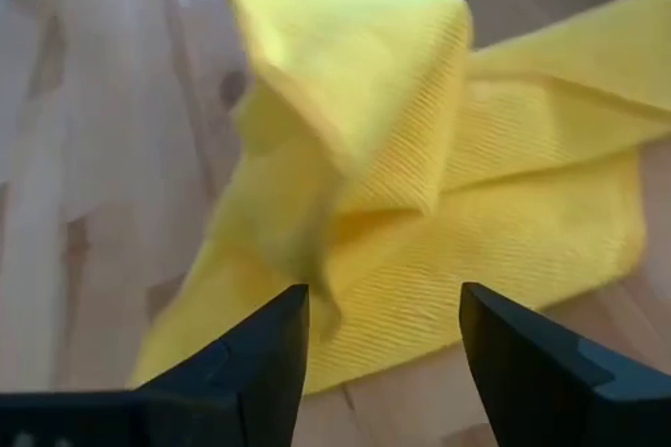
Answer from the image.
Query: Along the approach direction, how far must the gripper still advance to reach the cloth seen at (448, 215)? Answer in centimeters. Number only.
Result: 5.9
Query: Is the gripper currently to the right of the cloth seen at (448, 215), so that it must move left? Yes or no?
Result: No
